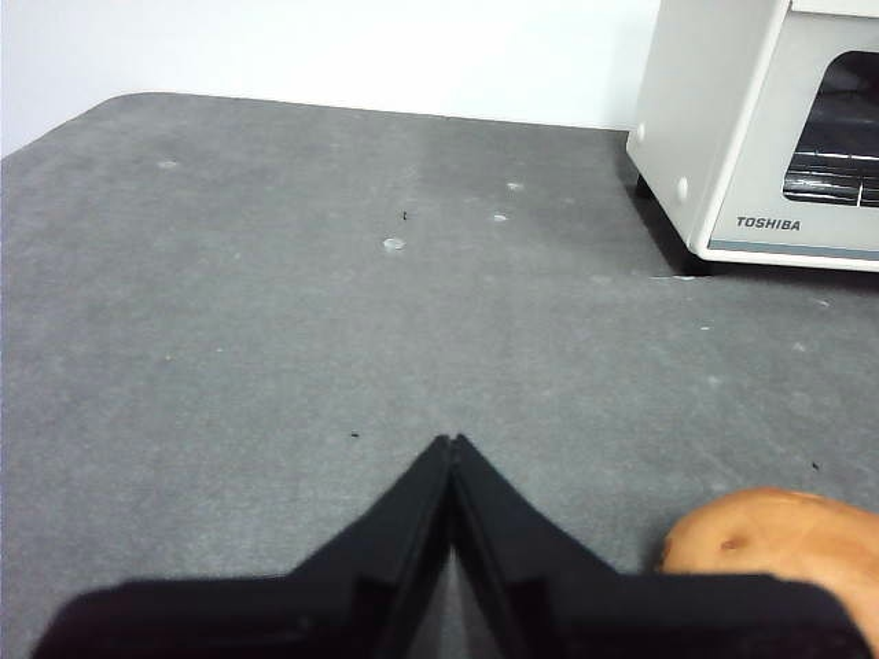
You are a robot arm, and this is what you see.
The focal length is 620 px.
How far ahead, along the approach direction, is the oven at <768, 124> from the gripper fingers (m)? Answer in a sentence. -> Only counting the approach direction, the oven at <768, 124> is forward of the fingertip plane by 0.277 m.
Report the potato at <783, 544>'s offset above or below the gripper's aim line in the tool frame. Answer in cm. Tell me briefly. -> Shift 6.0 cm down.
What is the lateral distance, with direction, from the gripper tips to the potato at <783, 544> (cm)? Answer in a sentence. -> For the fingers to line up with the potato at <783, 544>, the hand should shift 10.3 cm right.
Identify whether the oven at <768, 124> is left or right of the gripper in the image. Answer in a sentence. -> Aligning the TCP with the oven at <768, 124> requires a shift to the right.
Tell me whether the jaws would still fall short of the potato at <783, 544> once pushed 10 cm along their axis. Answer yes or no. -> no
